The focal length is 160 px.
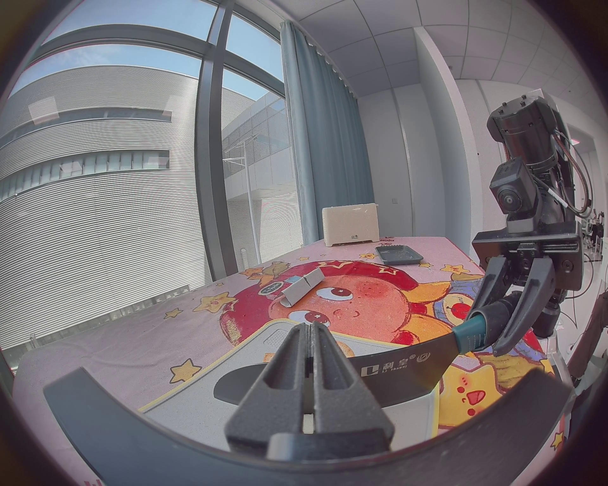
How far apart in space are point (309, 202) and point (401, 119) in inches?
111.56

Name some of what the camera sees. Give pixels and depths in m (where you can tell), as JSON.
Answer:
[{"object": "blade", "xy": [392, 374]}, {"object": "dark grey plate", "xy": [398, 254], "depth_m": 0.438}, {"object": "toaster", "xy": [351, 224], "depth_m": 0.660}]

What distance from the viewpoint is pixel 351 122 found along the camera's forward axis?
205.0cm

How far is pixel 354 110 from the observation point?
90.13 inches

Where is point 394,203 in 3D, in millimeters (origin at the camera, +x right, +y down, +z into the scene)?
(1672, -705, 2748)

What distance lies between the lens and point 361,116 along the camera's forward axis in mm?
2581

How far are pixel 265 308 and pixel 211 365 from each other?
0.425ft

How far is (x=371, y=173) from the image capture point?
2821 mm

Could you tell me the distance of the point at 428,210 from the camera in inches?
95.28

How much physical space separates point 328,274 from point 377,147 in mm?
3183

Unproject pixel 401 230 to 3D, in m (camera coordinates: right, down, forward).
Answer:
(1.830, -0.220, 2.783)

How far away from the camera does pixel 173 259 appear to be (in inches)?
24.86

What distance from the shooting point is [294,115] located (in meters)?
0.98

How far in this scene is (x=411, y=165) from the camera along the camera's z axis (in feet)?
7.86

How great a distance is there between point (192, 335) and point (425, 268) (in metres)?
0.46

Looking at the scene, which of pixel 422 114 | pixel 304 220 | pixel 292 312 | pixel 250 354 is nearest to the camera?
pixel 250 354

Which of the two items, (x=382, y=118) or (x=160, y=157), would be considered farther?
(x=382, y=118)

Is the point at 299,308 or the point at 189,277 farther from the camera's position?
the point at 189,277
